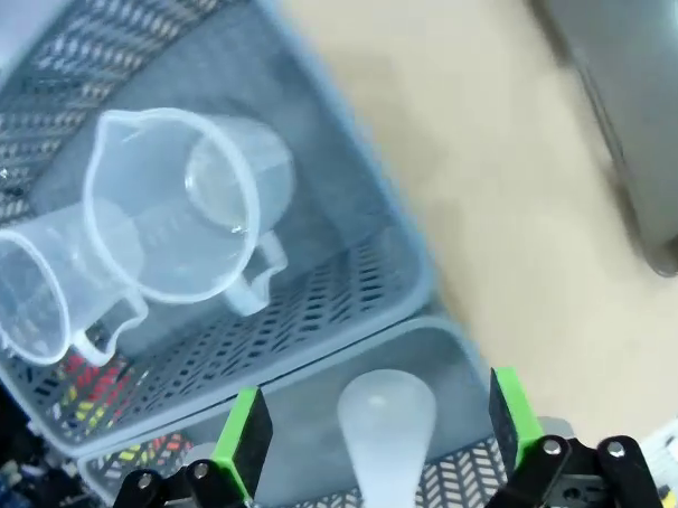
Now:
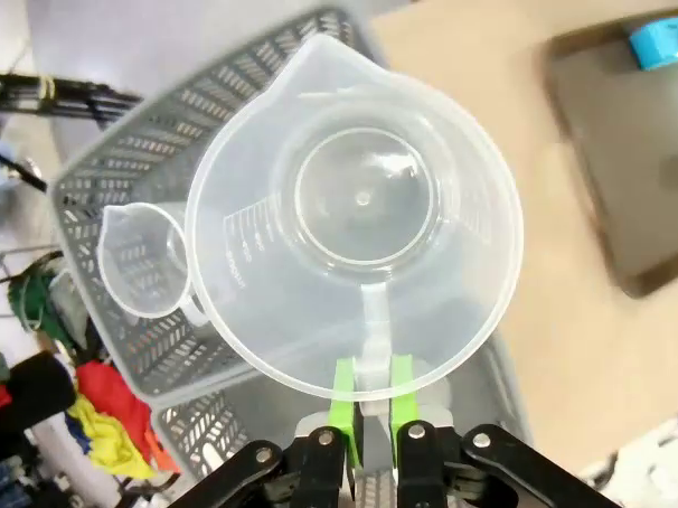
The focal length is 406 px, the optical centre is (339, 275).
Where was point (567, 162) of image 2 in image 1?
[569, 96]
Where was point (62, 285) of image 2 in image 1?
hidden
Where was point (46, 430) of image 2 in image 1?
hidden
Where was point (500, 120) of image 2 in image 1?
[471, 43]
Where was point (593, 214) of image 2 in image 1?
[608, 163]
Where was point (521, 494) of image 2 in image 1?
on the gripper
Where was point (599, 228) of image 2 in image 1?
[616, 182]
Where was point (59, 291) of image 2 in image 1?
hidden
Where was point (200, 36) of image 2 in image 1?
out of view
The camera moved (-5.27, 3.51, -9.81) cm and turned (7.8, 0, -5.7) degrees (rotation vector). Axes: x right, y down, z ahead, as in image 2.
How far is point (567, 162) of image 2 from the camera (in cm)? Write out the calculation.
In image 1: (569, 96)
Lens distortion: too large to triangulate
Estimated depth ≈ 35.8 cm
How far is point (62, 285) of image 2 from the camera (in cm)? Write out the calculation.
In image 1: hidden, so can't triangulate
Estimated depth ≈ 130.6 cm
